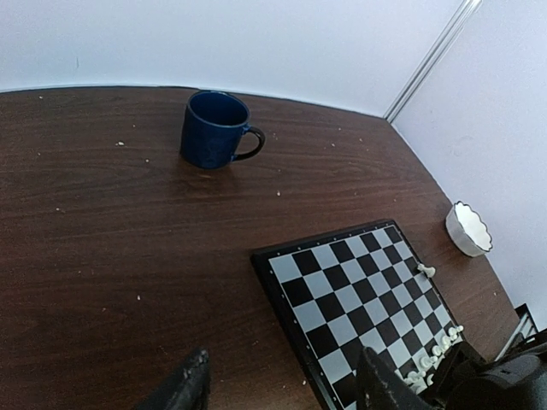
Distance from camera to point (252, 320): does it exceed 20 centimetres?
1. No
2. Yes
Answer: 2. Yes
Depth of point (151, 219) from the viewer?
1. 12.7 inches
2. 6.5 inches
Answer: 1. 12.7 inches
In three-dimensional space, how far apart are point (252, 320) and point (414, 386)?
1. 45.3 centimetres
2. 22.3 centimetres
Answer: 2. 22.3 centimetres
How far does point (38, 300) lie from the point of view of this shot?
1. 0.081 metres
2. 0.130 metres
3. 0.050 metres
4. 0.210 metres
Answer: 4. 0.210 metres
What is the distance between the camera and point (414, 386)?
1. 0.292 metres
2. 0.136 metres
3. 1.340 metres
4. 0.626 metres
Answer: 1. 0.292 metres
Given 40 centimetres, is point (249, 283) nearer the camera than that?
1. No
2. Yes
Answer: 2. Yes
